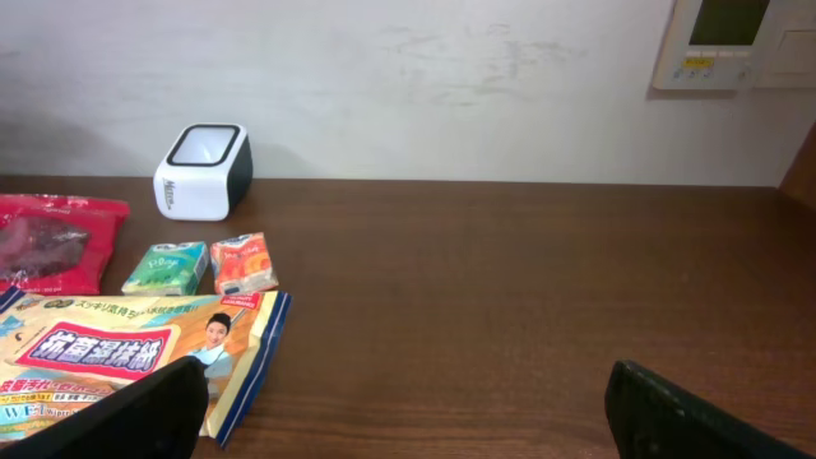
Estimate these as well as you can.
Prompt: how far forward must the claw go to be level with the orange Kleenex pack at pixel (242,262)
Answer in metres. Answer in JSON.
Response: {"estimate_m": 0.261}

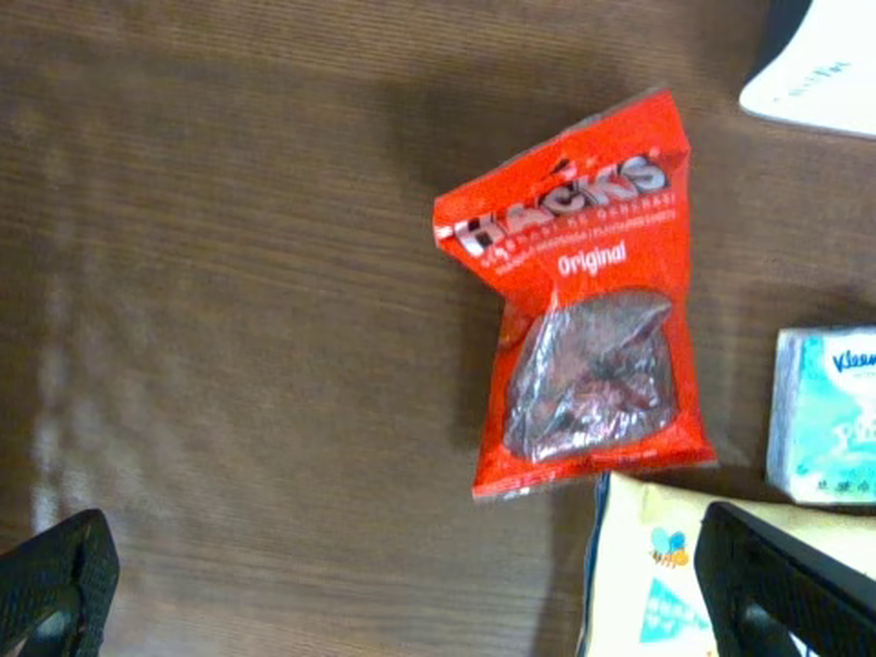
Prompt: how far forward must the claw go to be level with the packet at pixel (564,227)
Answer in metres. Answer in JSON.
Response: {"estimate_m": 0.147}

